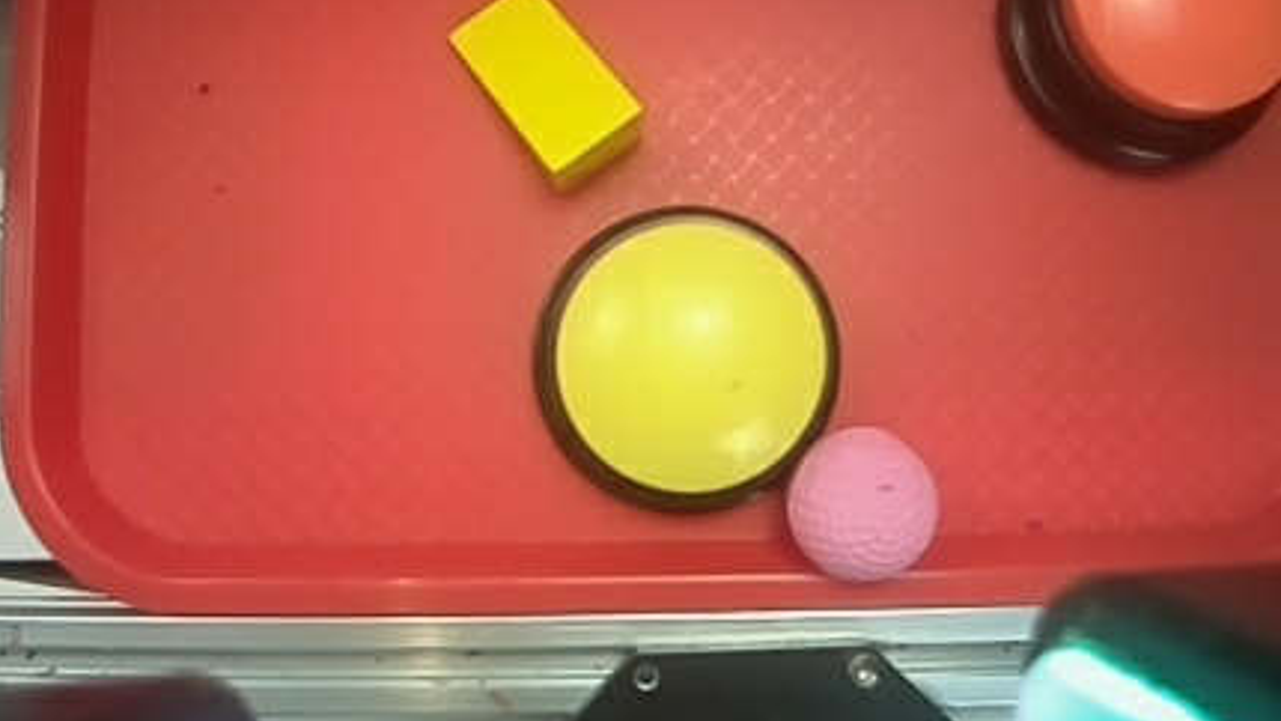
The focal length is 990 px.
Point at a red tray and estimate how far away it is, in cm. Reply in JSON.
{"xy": [230, 490], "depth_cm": 28.8}
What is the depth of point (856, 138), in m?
0.291
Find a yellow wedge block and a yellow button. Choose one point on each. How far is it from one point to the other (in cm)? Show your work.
Yellow wedge block: at (546, 78), depth: about 27.4 cm
Yellow button: at (689, 356), depth: about 25.5 cm
Difference in the image plane: about 8.7 cm
Depth difference = 27.4 - 25.5 = 1.9 cm
Straight-line distance = sqrt(difference in the image plane^2 + depth difference^2) = sqrt(8.7^2 + 1.9^2) = 8.9 cm
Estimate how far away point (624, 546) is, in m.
0.286
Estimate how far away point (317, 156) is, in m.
0.291
